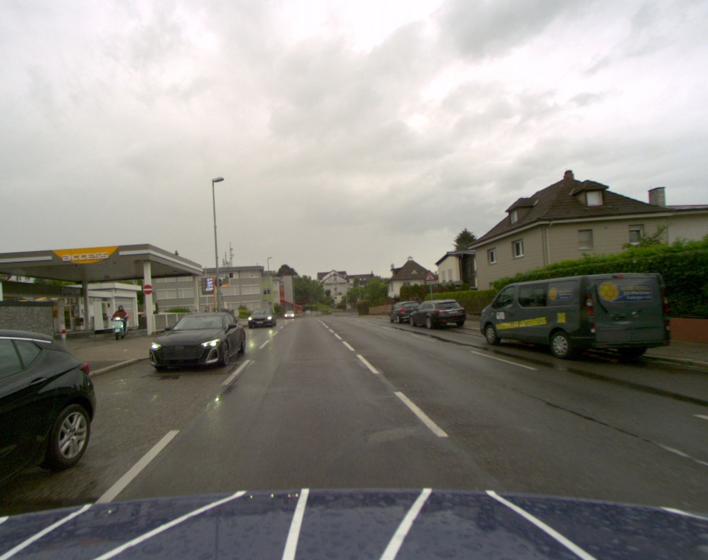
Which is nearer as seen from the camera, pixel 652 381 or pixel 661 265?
pixel 652 381

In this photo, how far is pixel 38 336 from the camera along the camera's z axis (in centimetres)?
1047

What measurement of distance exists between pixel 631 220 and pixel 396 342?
20706 mm

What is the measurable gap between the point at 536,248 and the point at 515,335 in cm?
1810

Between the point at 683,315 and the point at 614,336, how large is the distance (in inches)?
165

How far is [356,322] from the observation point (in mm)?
31318

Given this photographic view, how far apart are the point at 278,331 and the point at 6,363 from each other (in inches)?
761

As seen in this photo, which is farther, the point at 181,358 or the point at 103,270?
the point at 103,270

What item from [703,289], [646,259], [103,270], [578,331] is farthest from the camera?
[103,270]

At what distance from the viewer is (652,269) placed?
1137 cm

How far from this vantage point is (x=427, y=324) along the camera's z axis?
791 inches

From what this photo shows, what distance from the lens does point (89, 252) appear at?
18.8m

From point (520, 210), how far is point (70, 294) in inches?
1414

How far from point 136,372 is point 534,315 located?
10.7 m

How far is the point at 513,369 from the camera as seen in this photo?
352 inches

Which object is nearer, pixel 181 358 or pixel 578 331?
pixel 181 358

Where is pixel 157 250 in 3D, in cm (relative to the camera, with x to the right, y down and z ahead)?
(-1184, -175, 2028)

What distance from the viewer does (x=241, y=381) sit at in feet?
25.5

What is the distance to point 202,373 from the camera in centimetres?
846

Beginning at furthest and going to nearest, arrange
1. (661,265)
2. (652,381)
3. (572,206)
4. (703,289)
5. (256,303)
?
(256,303) → (572,206) → (661,265) → (703,289) → (652,381)

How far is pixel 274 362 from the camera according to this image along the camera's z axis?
1024cm

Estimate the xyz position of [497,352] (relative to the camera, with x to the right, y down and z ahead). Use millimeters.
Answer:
(4323, 2299, 11840)

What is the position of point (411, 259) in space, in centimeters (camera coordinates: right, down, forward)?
(1020, -374, 7207)
